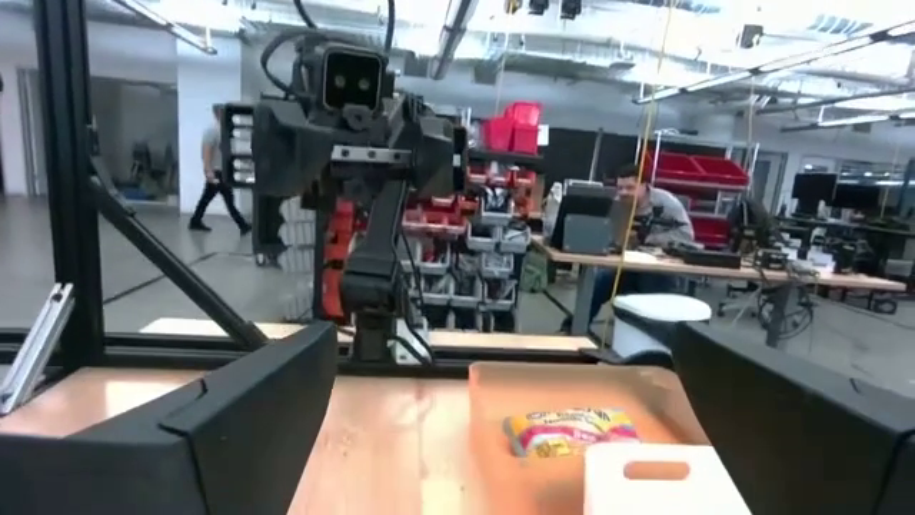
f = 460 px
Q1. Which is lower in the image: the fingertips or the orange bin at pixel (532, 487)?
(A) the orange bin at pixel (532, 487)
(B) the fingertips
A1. A

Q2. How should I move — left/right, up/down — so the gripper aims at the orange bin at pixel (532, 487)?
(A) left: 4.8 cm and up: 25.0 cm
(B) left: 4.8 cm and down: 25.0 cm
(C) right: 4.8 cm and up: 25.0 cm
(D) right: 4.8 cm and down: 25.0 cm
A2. D

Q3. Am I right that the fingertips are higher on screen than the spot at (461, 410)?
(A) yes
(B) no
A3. A

